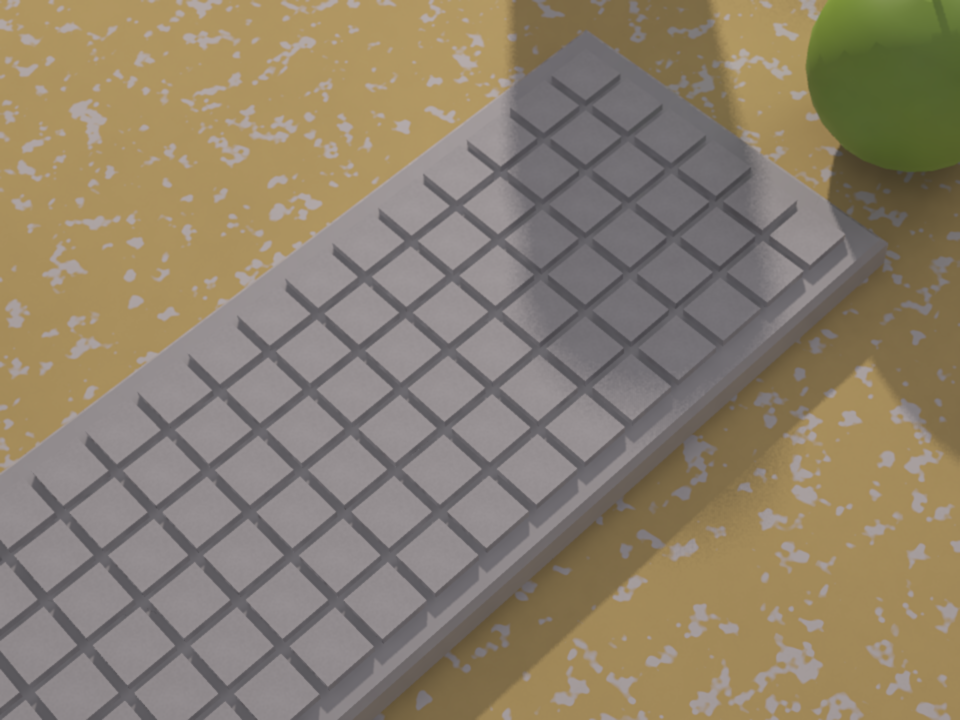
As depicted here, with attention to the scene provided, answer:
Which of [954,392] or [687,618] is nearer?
[687,618]

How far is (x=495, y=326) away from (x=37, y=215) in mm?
167

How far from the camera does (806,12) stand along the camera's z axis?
1.900ft

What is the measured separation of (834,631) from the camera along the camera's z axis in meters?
0.455

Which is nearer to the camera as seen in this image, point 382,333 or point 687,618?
point 687,618

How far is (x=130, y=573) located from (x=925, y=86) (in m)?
0.268

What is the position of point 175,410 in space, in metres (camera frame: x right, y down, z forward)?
(-0.089, 0.015, 0.489)

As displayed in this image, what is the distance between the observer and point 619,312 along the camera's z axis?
0.496 m

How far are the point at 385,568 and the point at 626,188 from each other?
0.482 ft

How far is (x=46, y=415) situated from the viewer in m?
0.512

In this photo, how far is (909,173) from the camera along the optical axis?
538 millimetres

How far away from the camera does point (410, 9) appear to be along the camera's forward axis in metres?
0.594

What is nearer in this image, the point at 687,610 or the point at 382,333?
the point at 687,610

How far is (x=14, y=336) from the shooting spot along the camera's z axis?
1.735ft

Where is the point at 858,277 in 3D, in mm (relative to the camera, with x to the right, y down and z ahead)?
(115, -25, 509)

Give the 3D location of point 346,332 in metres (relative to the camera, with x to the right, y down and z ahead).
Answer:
(-0.040, -0.008, 0.500)

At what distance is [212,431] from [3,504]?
2.45 inches

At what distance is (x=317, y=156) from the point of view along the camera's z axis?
0.560 meters

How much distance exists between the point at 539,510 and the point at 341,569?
5.7 centimetres

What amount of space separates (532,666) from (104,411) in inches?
5.82

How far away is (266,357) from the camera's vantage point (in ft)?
1.642
